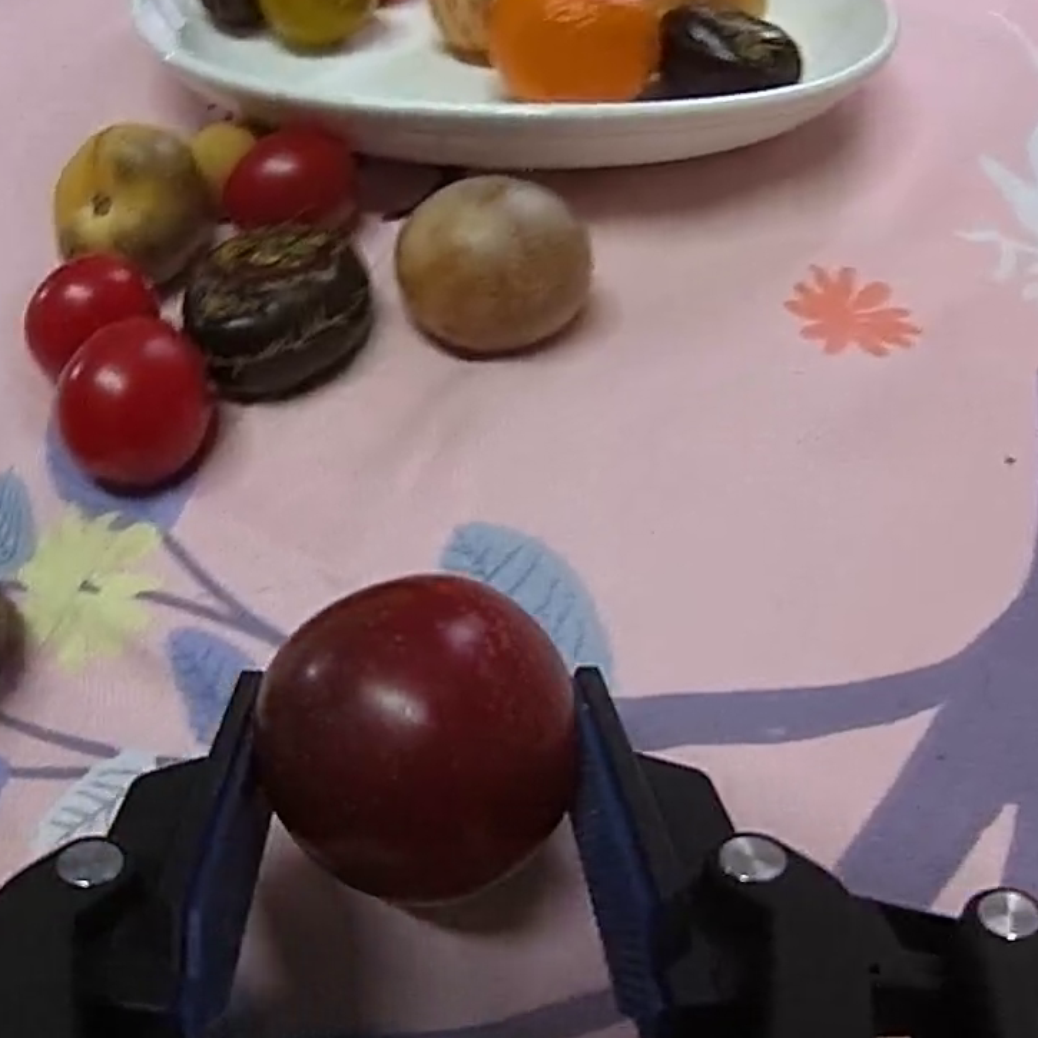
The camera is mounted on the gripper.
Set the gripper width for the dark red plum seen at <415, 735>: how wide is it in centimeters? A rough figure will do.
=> 4
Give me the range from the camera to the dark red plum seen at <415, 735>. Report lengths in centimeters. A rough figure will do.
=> 9
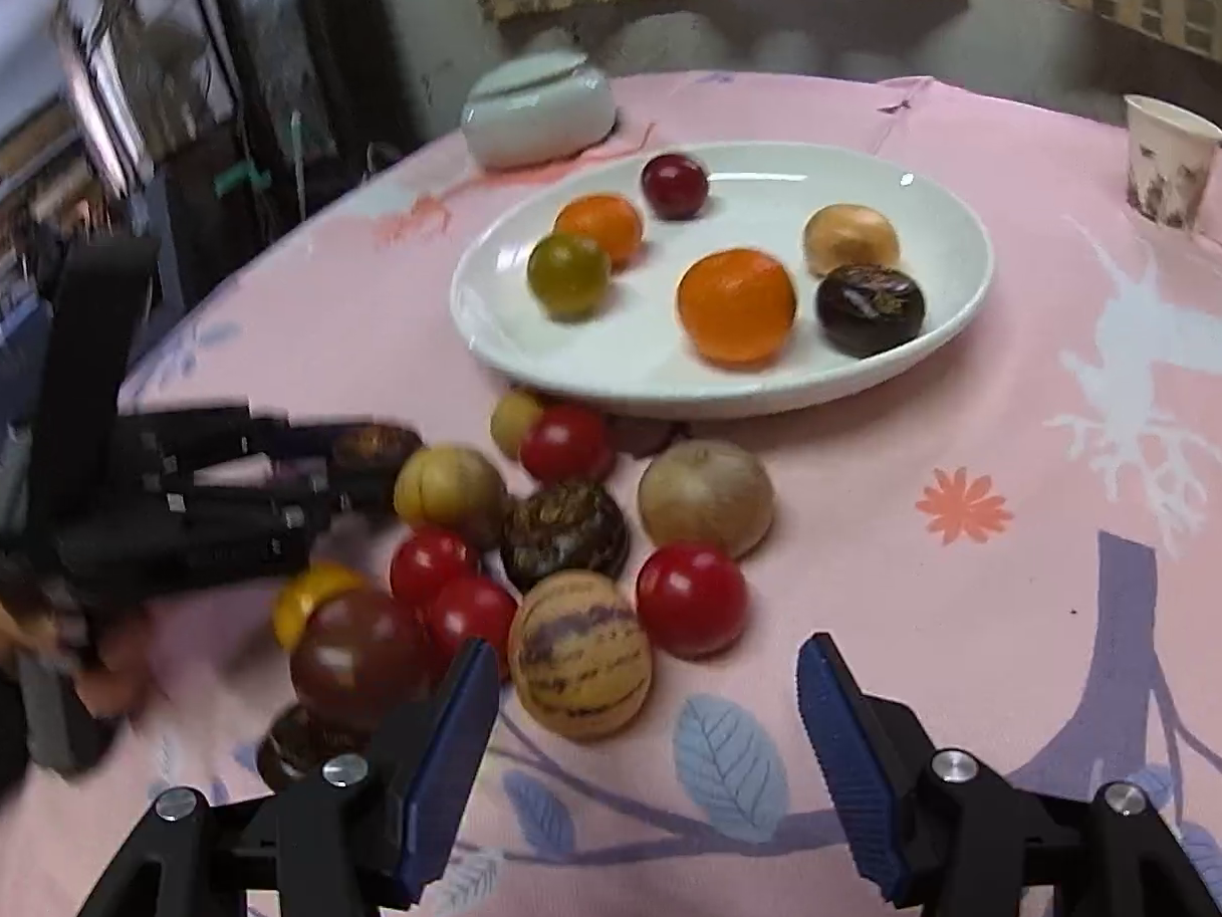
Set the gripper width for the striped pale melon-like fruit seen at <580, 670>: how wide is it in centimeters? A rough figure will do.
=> 4
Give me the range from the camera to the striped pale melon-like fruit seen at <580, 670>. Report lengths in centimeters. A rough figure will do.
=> 14
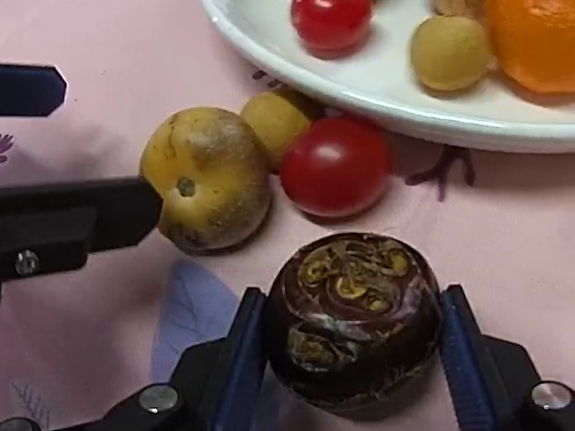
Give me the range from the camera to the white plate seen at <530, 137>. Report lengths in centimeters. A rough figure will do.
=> 13
